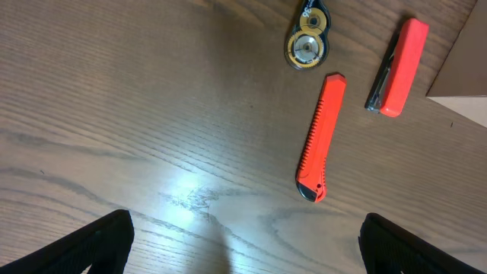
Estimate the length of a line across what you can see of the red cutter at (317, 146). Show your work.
Actual size ≈ 14.4 cm
Edges: (308, 200), (331, 75)
Size in pixels = √((331 - 308)² + (200 - 75)²) = 127 px
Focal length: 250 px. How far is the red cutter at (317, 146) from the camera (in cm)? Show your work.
Depth = focal length × actual size / size in pixels = 250 × 14.4 / 127 = 28.3 cm
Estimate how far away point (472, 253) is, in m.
0.33
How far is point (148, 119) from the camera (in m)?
0.28
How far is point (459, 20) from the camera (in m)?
0.28
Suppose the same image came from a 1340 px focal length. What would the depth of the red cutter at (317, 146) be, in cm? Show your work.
Depth = focal length × actual size / size in pixels = 1340 × 14.4 / 127 = 151.9 cm
